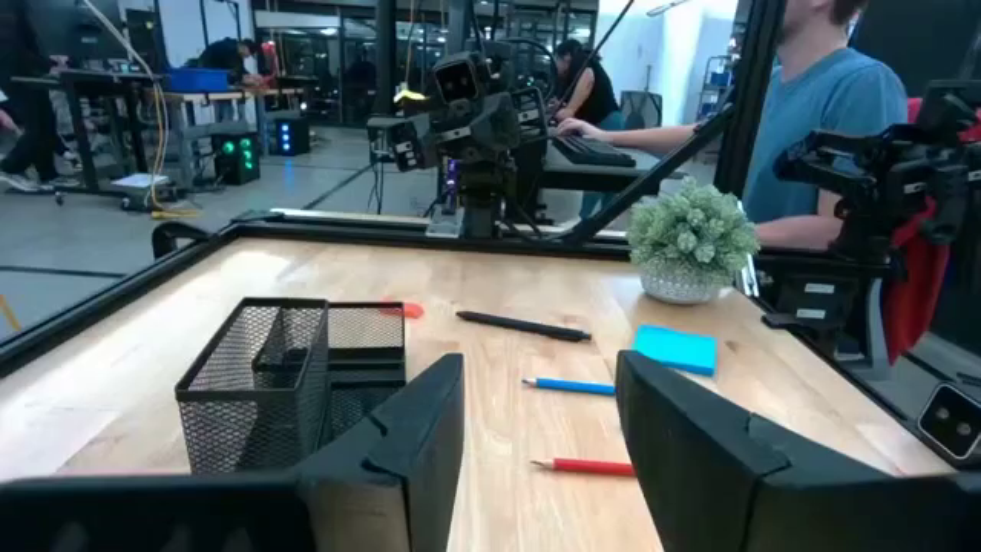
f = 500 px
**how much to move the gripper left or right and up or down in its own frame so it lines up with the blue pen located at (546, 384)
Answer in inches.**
1.3 right and 6.8 down

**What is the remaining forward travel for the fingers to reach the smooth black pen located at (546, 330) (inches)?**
14.5

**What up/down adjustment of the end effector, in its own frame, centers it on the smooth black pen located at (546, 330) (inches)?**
6.6 down

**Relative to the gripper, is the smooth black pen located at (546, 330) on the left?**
No.

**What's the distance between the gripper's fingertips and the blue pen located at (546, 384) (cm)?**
32.6

